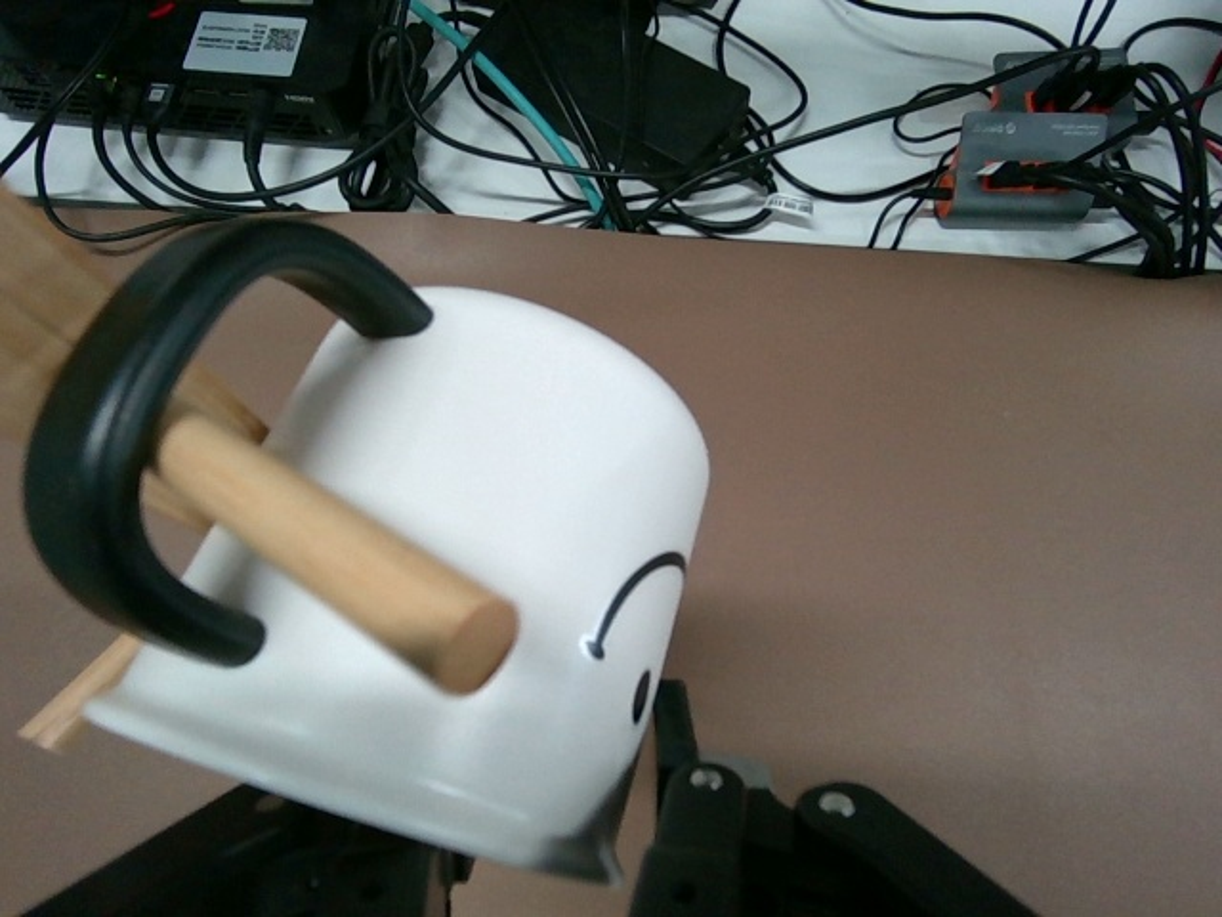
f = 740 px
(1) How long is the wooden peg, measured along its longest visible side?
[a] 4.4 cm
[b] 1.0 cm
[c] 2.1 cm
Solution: a
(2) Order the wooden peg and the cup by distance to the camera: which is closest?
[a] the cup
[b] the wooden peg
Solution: b
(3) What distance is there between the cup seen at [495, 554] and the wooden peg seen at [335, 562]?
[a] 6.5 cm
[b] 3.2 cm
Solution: b
